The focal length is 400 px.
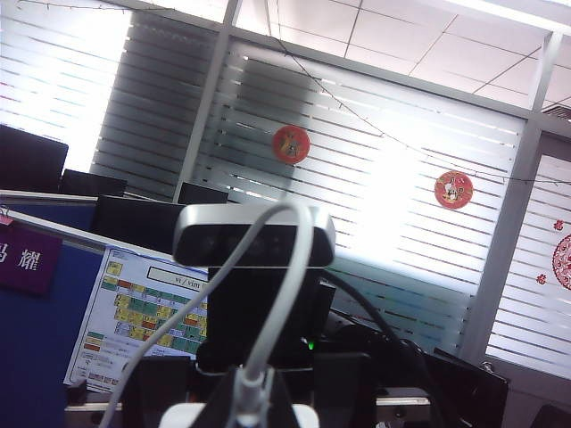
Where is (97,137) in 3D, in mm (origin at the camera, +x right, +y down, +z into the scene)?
(-932, -369, 1942)

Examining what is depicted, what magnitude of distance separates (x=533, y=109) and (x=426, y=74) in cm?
51.0

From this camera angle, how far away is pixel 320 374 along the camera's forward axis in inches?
6.97

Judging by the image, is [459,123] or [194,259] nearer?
[194,259]

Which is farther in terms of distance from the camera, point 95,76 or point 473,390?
point 95,76

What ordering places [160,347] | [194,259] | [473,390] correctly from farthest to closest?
1. [160,347]
2. [473,390]
3. [194,259]

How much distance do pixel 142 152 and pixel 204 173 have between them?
1.035 ft

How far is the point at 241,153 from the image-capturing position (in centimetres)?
189.7

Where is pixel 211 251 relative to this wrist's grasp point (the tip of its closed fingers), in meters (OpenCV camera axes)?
(-0.026, -0.022, 0.082)

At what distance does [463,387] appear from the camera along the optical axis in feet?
1.277

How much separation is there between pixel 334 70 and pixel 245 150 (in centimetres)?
55.7

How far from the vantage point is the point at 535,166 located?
6.005 ft

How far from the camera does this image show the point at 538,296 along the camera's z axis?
179.4 centimetres

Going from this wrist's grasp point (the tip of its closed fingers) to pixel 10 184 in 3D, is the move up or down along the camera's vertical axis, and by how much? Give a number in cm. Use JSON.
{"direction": "up", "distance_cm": 12.8}

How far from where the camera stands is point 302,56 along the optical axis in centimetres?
191.4

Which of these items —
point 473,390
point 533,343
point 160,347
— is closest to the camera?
point 473,390

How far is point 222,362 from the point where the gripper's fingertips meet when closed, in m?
0.115

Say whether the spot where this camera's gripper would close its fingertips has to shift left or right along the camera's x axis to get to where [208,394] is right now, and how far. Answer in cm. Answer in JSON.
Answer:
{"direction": "left", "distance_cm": 3.1}

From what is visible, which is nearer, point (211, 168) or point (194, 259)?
point (194, 259)

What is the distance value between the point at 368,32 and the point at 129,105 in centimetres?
122.1

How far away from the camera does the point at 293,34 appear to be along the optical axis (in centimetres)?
203.9

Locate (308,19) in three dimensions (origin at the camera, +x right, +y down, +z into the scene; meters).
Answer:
(0.076, -0.984, 2.041)

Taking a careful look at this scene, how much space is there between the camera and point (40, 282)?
588 mm

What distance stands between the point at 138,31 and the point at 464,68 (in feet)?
5.221

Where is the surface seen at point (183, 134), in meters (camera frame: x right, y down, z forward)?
(-0.519, -0.383, 1.916)

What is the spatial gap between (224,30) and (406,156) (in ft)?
3.432

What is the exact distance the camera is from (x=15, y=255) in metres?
0.587
